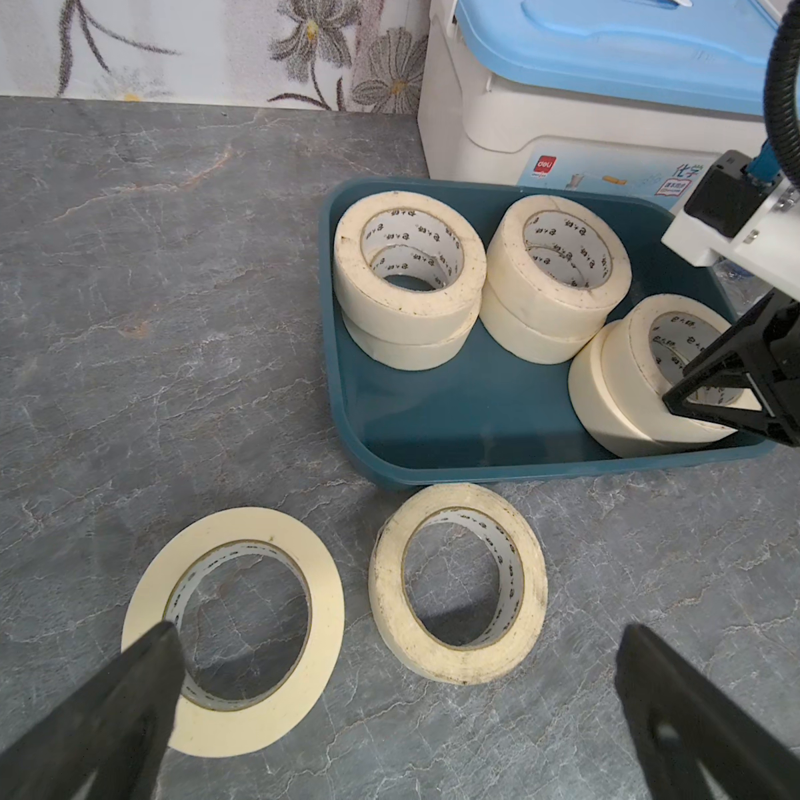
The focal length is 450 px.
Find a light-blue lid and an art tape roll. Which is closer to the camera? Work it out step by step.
Light-blue lid: pixel (657, 51), depth ≈ 33.6 cm
Art tape roll: pixel (461, 504), depth ≈ 30.0 cm
Compare the depths: 30.0 < 33.6
Closer to the camera: art tape roll
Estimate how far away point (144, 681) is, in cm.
8.5
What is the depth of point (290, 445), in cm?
33.3
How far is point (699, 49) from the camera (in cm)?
35.2
